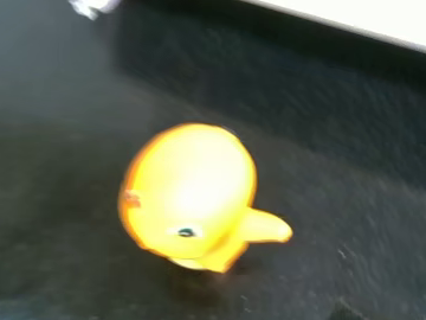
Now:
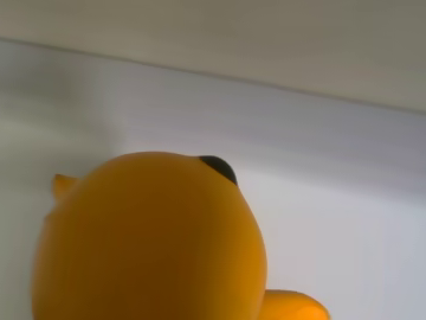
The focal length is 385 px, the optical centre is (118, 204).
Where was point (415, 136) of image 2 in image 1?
out of view
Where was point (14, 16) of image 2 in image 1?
out of view
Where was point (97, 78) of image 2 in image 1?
out of view
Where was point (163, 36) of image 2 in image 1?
out of view
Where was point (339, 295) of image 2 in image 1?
out of view
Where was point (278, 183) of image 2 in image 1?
out of view
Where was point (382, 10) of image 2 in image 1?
out of view
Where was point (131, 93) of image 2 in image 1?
out of view
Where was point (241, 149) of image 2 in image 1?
out of view
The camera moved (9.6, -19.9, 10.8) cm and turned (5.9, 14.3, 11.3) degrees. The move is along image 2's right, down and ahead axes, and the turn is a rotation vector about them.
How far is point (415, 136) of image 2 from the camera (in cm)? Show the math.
Match in image 1: out of view, so can't triangulate
Depth ≈ 21.1 cm
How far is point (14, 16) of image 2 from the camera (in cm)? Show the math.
Match in image 1: out of view, so can't triangulate
Depth ≈ 24.4 cm
